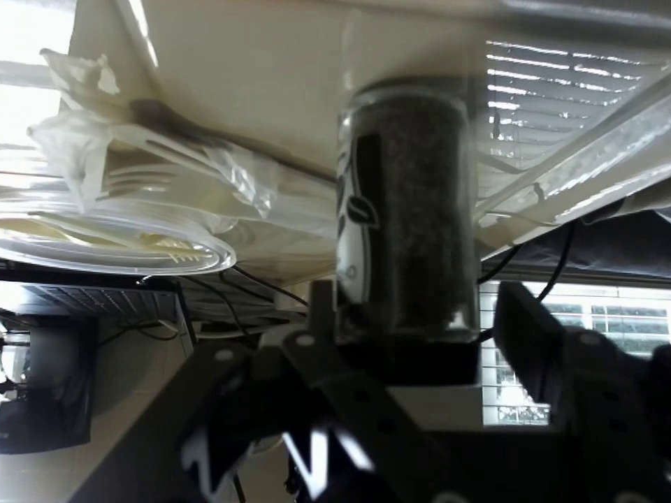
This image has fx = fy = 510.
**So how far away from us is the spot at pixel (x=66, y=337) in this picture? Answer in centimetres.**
about 87 centimetres

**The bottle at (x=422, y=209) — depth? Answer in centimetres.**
about 14 centimetres

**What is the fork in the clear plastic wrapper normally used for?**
It is normally used for picking up and eating food.

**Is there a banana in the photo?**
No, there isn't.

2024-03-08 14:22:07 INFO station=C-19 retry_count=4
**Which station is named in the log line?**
The station named in the log line is C-19.

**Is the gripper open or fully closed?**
The gripper is open, with its fingers spread apart.

